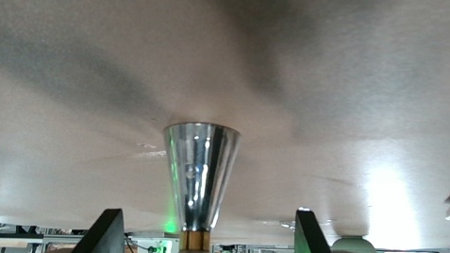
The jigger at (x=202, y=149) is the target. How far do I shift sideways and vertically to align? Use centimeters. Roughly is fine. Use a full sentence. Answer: Relative to where the gripper currently aims, the jigger at (x=202, y=149) lies 0 cm left and 4 cm up.
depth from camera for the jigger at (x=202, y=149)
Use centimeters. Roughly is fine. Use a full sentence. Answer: Relative to the camera, the jigger at (x=202, y=149) sits at a depth of 17 cm.
